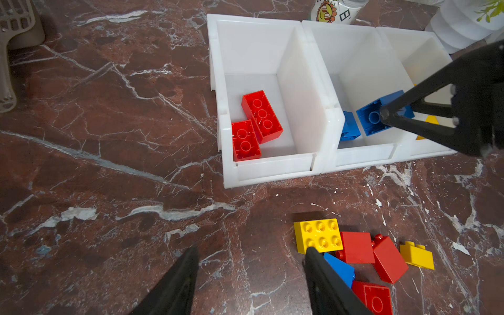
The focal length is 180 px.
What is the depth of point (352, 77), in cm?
29.4
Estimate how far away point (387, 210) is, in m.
0.253
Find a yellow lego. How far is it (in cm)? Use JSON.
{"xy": [317, 233], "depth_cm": 20.3}
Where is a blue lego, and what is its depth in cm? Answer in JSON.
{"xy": [368, 114], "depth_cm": 21.5}
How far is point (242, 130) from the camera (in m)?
0.225
